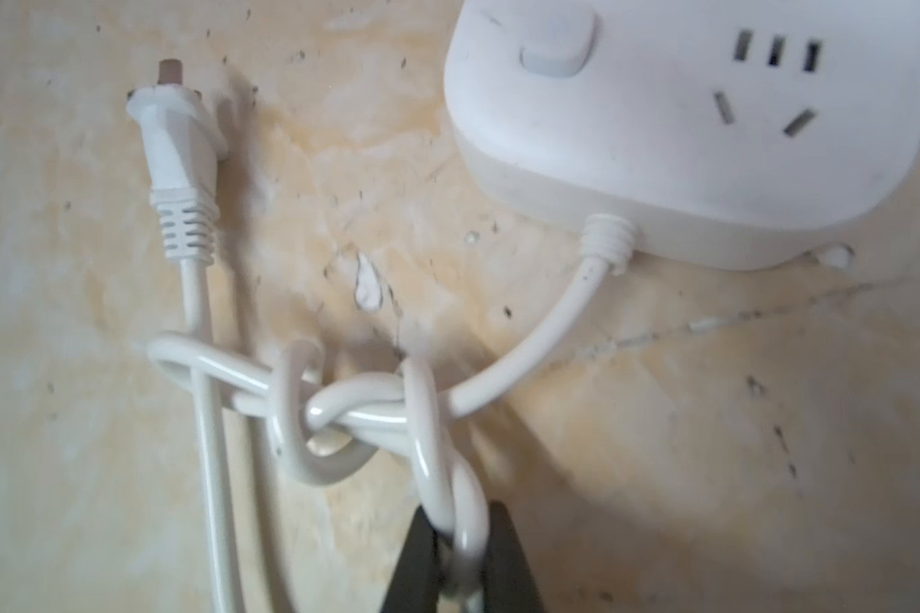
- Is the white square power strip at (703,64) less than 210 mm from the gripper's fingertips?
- yep
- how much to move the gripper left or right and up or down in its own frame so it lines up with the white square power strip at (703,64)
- right: 52 mm, up: 83 mm
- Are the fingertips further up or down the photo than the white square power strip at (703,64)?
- down
